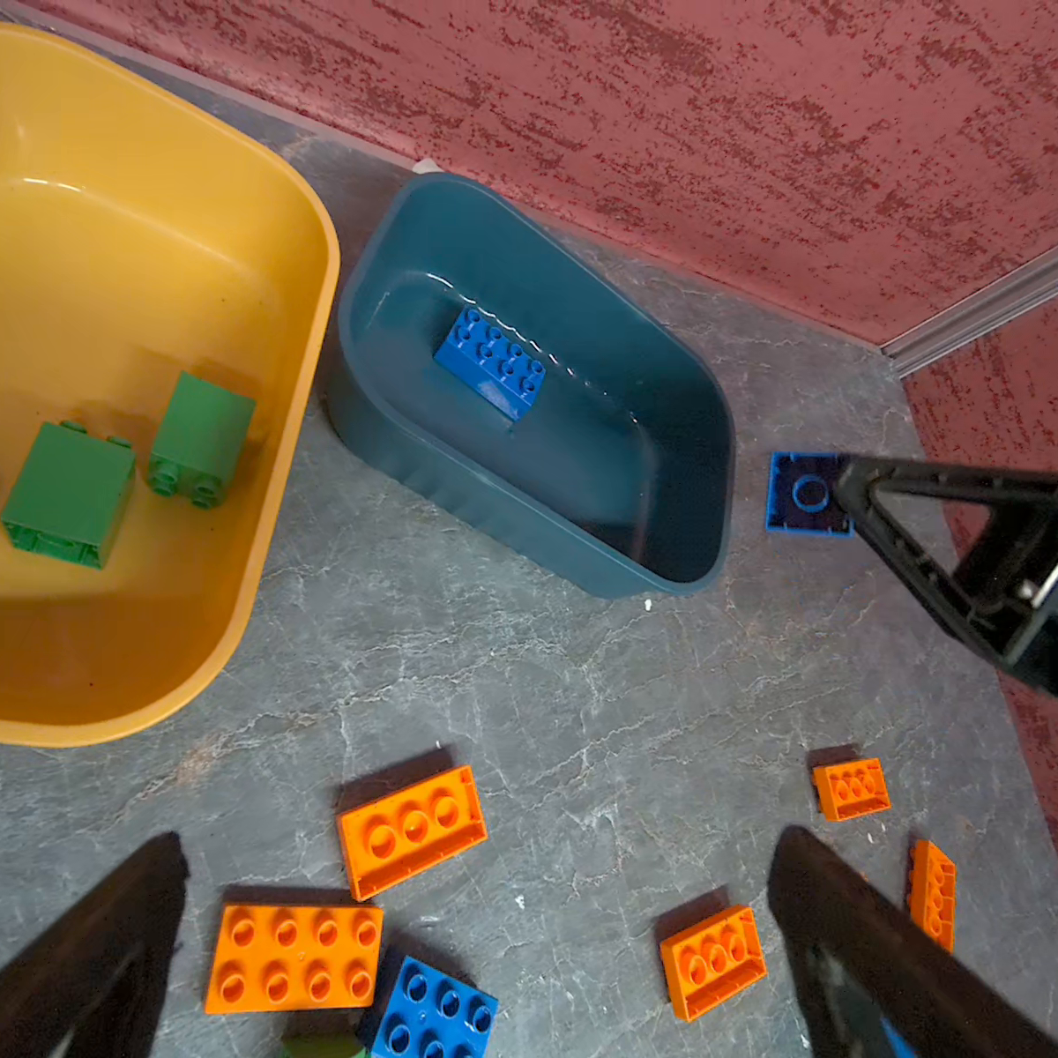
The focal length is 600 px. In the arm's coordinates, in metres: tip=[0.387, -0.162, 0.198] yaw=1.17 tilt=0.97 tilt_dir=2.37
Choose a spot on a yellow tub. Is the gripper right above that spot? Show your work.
Yellow tub: pixel (269, 512)
Spot straight below the gripper: (259, 828)
Offset right in the picture ≈ -0.022 m
Offset up in the picture ≈ 0.101 m
Picture right, in the arm's axes = (cos(yaw), sin(yaw)) = (cos(1.17), sin(1.17)) = (0.390, 0.921)
Picture up, in the arm's axes = (-sin(yaw), cos(yaw)) = (-0.921, 0.390)
Move = offset right × picture right + offset up × picture up = -0.022 × (0.390, 0.921) + 0.101 × (-0.921, 0.390) = (-0.102, 0.019) m
Goal = tip + move = (0.387, -0.162) + (-0.102, 0.019) = (0.285, -0.143) m
Length of the move = √((-0.102)² + 0.019²) = 0.104 m
Lined up (within 0.02 m)? 0.104 ≥ 0.02, so no
